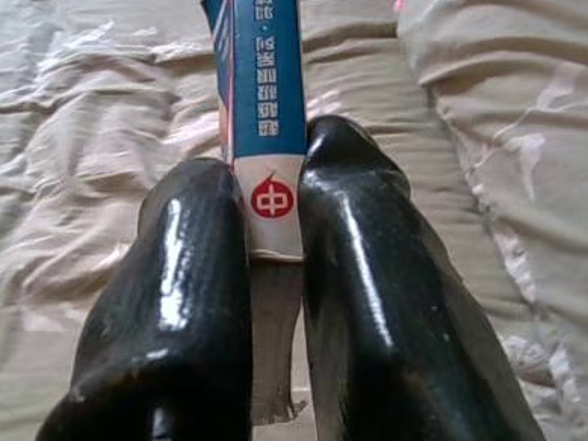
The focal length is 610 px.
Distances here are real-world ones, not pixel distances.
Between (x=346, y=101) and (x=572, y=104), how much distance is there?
9.25 inches

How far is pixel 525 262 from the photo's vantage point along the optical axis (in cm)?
44.8

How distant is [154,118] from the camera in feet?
2.056

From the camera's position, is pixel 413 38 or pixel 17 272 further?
pixel 413 38

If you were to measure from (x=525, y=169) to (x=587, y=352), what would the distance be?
5.87 inches

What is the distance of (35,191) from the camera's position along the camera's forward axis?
54.7 cm

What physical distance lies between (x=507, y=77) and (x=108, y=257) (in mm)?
367

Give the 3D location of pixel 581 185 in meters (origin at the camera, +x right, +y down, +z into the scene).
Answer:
(0.198, -0.024, 0.432)

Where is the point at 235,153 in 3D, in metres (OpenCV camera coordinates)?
(-0.009, -0.010, 0.090)

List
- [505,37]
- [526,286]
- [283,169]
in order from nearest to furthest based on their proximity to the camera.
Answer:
1. [283,169]
2. [526,286]
3. [505,37]

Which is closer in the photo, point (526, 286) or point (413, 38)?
point (526, 286)

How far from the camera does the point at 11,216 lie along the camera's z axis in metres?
0.523

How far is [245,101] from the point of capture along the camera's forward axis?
9.4cm

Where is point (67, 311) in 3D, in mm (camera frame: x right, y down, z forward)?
(-178, 72, 455)

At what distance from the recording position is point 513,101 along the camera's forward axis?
508 millimetres

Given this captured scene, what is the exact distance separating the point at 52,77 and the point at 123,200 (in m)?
0.226

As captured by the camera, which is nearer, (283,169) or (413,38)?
(283,169)

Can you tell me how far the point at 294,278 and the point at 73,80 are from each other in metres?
0.654

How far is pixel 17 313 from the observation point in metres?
0.452

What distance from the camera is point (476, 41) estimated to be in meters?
0.557

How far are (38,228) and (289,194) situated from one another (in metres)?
0.483

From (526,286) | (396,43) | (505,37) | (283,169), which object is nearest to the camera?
(283,169)

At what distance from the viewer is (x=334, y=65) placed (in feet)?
2.276
